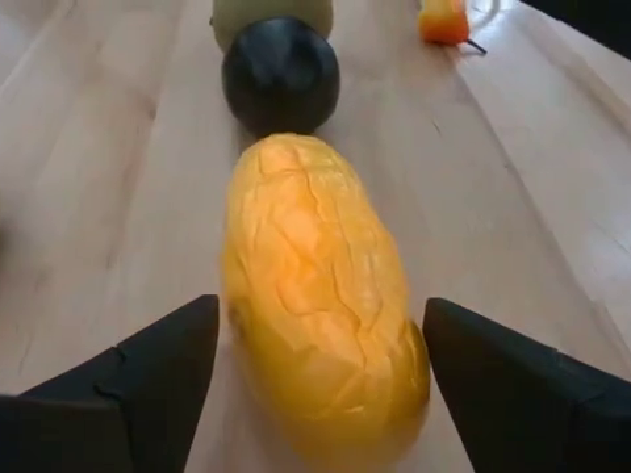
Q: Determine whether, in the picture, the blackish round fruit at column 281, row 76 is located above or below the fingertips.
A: The blackish round fruit at column 281, row 76 appears above the fingertips in the picture.
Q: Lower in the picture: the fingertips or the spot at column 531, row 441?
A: The spot at column 531, row 441 is lower in the picture.
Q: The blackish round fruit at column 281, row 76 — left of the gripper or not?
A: yes
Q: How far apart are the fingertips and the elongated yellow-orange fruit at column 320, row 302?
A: The distance from the fingertips to the elongated yellow-orange fruit at column 320, row 302 is 14 mm.
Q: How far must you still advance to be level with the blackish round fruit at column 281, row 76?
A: Counting only the direction the gripper points, the blackish round fruit at column 281, row 76 is ahead of the jaw tips by 108 mm.
